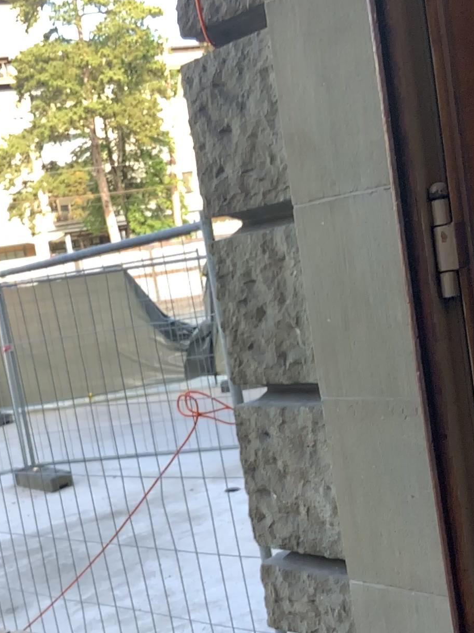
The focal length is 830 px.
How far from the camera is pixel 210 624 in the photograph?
13.8 feet

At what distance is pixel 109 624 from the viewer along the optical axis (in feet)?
14.6

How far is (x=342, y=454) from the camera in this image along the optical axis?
2.25m

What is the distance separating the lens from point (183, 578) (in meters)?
4.90

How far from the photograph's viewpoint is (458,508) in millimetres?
1797

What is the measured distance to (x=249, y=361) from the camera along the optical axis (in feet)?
8.11

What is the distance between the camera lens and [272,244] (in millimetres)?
2376

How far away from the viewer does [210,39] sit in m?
2.35

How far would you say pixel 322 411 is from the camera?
2296 millimetres

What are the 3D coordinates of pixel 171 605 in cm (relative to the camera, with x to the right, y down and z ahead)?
(-36, 161, 454)

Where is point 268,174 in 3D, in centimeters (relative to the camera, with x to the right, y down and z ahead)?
(9, -39, 233)

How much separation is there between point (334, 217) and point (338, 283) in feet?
0.55

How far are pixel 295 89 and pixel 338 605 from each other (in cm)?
144

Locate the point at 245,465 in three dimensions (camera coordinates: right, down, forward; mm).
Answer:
(26, 460, 2544)
